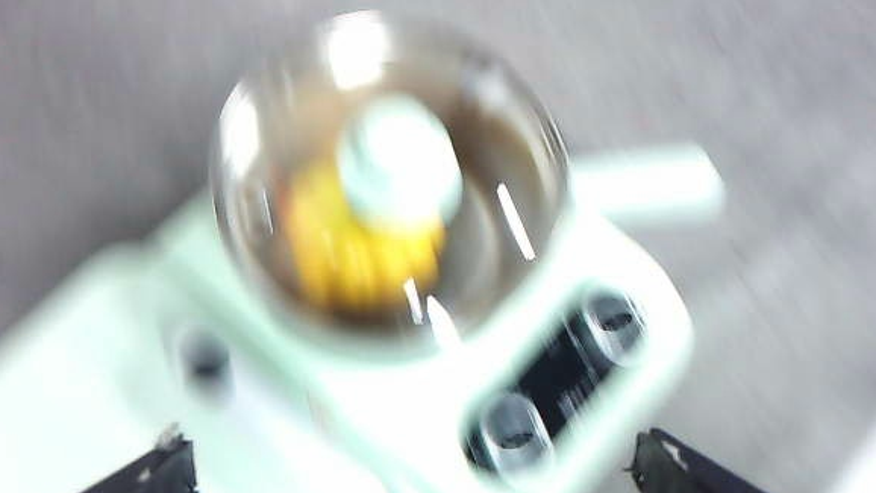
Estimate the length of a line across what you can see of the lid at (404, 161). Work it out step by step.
Actual size ≈ 4.9 cm
Endpoints: (338, 167), (456, 157)
Size in pixels = √((456 − 338)² + (167 − 157)²) = 118 px
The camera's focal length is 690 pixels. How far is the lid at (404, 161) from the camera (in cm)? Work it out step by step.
Depth = focal length × actual size ÷ size in pixels = 690 × 4.9 ÷ 118 = 28.7 cm
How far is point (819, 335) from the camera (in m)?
0.452
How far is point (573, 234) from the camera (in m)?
0.399
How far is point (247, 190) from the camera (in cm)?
30.0
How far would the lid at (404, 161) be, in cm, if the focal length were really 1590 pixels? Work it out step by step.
Depth = focal length × actual size ÷ size in pixels = 1590 × 4.9 ÷ 118 = 66.0 cm
